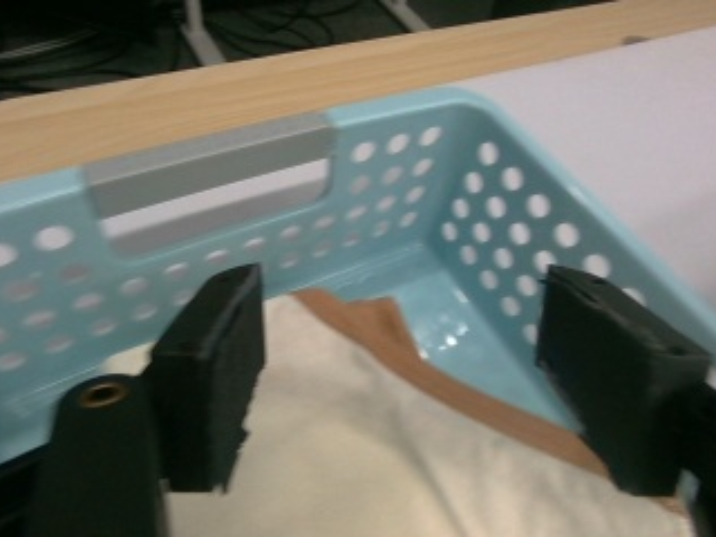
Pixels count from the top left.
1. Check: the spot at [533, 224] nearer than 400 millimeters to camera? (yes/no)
yes
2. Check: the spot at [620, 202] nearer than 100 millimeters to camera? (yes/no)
no
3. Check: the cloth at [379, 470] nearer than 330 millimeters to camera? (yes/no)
yes
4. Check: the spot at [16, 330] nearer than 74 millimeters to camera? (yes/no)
no
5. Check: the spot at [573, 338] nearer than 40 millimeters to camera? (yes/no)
no
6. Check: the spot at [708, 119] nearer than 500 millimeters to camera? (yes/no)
yes
